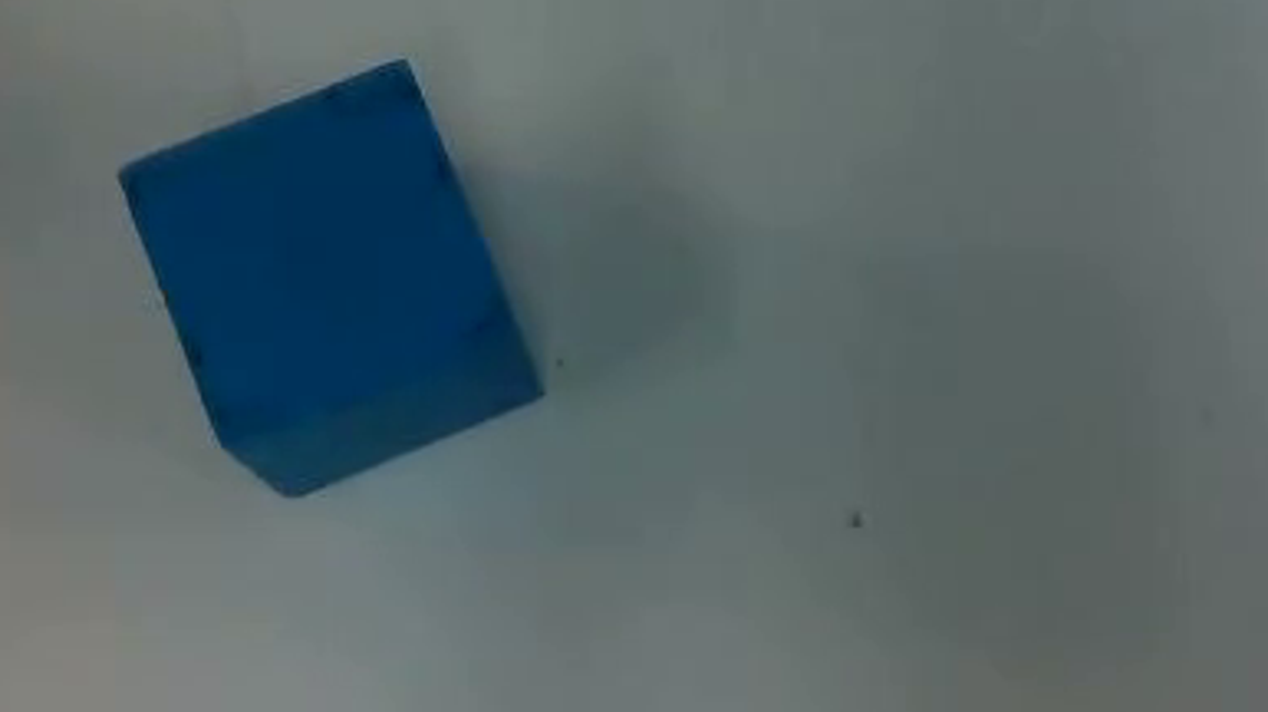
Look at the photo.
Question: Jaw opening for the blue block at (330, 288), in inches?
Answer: 1.9 in

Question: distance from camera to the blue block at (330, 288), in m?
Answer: 0.310 m

